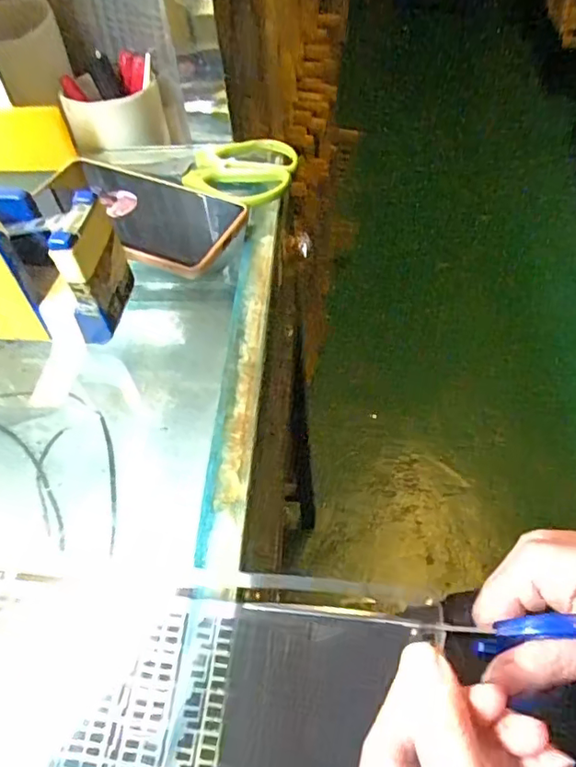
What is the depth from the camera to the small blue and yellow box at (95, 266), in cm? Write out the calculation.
Opposite edges: (64, 214), (114, 334)
Real span across the view ≈ 7.4 cm
Span in pixels = √((114 − 64)² + (334 − 214)²) = 130 px
Focal length ≈ 560 px
Distance from the camera = focal length × real span ÷ span in pixels = 560 × 7.4 ÷ 130 = 31.9 cm
